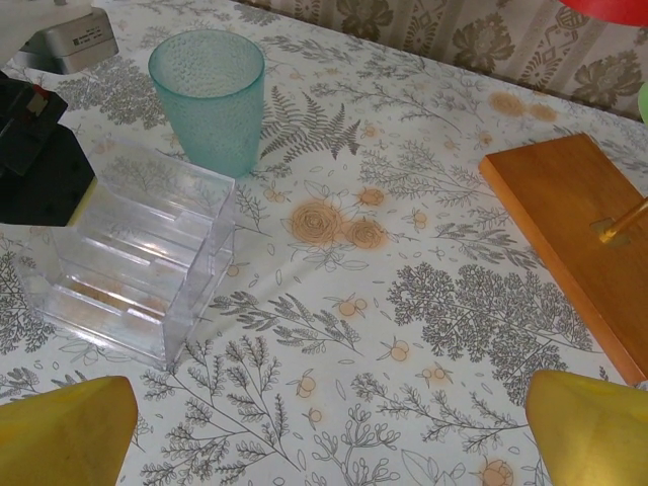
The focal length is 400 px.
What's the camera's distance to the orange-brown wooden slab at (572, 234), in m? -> About 0.324 m.
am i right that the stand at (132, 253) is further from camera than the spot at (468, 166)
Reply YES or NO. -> NO.
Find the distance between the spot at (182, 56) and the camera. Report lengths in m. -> About 0.284 m.
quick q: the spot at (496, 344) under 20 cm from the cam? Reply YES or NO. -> NO.
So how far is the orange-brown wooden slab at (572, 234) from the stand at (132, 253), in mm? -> About 350 mm.
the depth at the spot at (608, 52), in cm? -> About 41.3 cm.
